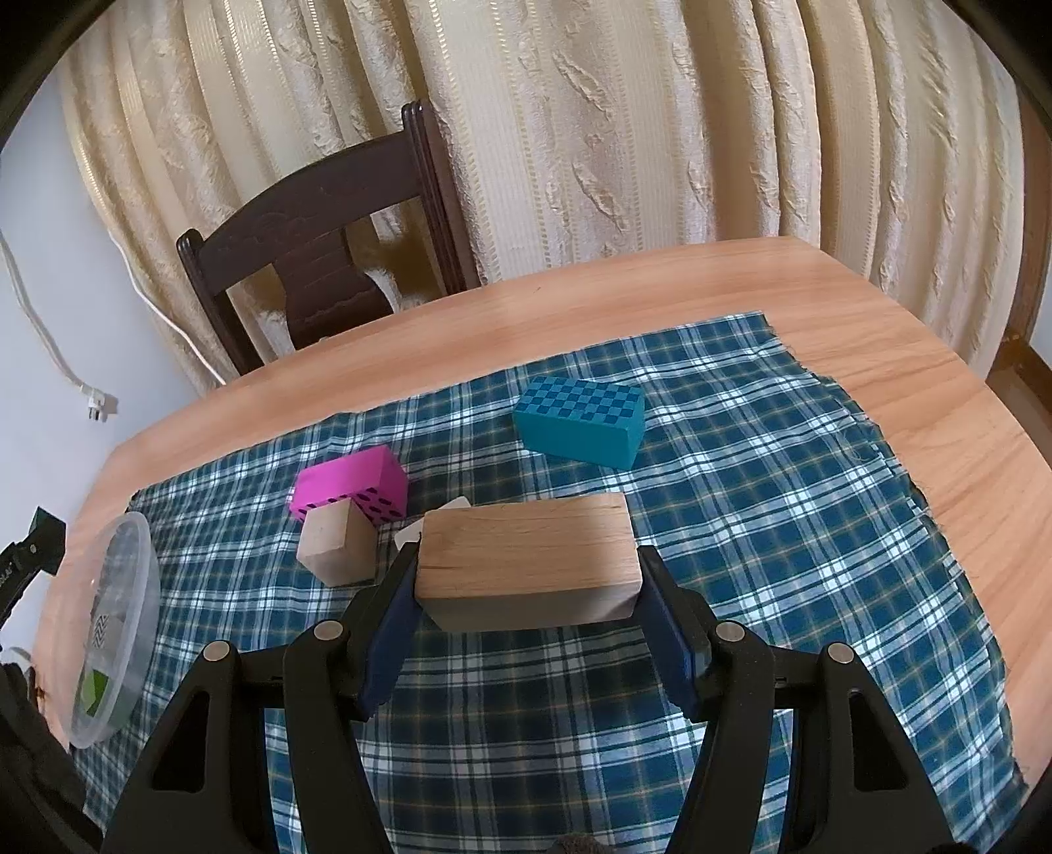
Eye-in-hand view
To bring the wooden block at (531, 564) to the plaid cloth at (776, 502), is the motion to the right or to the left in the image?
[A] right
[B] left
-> [A] right
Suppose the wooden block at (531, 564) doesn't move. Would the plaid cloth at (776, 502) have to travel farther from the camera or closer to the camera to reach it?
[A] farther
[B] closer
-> [B] closer
